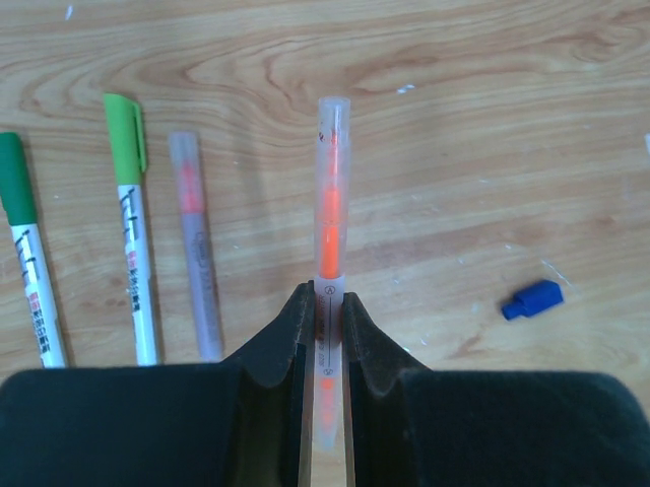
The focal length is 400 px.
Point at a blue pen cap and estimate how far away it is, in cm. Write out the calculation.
Position in the image: (540, 296)
Edge pixels: (502, 314), (559, 287)
Apparent size = √((559 − 502)² + (314 − 287)²) = 63 px
True size ≈ 3.5 cm
Distance from the camera = focal length × true size / apparent size = 400 × 3.5 / 63 = 22.2 cm
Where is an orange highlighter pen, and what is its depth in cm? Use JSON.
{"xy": [332, 142], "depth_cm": 11.9}
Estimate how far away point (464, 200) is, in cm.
21.9
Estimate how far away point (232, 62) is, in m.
0.195
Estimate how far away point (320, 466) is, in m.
0.226
